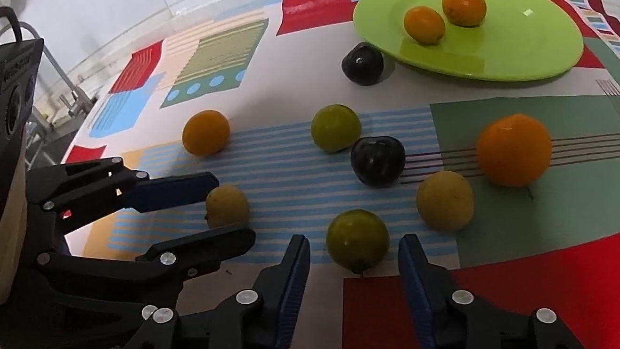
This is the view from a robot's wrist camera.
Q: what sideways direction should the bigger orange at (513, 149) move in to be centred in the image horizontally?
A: left
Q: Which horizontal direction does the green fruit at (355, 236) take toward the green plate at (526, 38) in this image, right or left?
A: right
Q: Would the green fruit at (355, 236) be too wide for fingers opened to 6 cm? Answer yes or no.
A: no
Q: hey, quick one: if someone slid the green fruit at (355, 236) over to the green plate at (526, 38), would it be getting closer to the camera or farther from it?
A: farther
